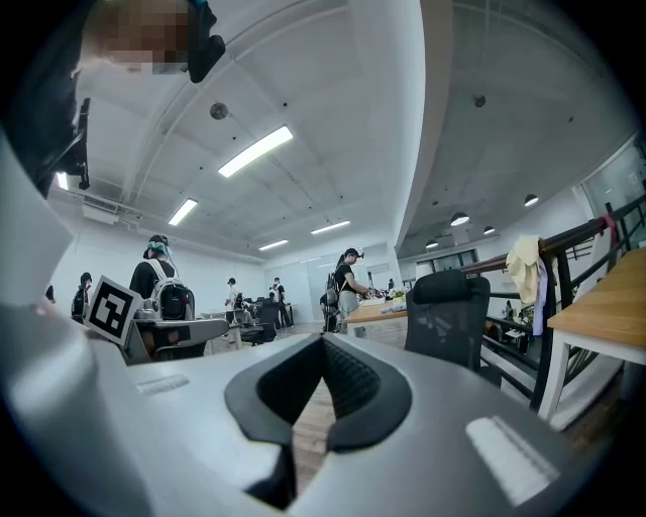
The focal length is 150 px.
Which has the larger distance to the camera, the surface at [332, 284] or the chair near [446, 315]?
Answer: surface at [332, 284]
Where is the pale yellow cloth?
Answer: The pale yellow cloth is hanging on the dark railing on the right.
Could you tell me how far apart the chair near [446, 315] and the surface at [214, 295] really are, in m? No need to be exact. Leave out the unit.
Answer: 5.9
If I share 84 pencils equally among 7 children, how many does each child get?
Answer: Each child gets 12 pencils.
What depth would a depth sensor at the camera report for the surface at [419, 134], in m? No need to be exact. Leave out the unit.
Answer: 1.0
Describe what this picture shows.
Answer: A wide-angle view past a grey gripper shows a bright white room where several people, some wearing backpacks, stand among tables and chairs.
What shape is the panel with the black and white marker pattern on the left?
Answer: Square
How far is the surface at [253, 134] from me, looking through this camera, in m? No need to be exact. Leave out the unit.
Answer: 2.1
